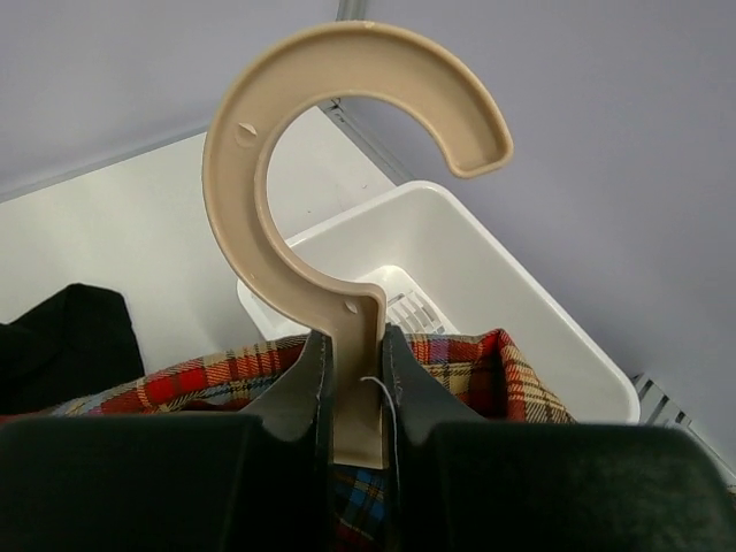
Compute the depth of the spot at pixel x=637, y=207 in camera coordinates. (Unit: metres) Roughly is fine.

about 0.55 m

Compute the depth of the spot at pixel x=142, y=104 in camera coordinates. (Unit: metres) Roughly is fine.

about 0.62 m

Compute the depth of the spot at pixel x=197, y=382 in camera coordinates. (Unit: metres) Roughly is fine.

about 0.15 m

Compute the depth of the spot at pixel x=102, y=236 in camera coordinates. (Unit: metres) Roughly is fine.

about 0.58 m

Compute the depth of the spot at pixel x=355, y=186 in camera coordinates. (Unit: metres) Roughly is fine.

about 0.73 m

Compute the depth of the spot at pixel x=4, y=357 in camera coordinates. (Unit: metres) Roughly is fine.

about 0.39 m

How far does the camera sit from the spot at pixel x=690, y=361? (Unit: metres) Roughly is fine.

about 0.60 m

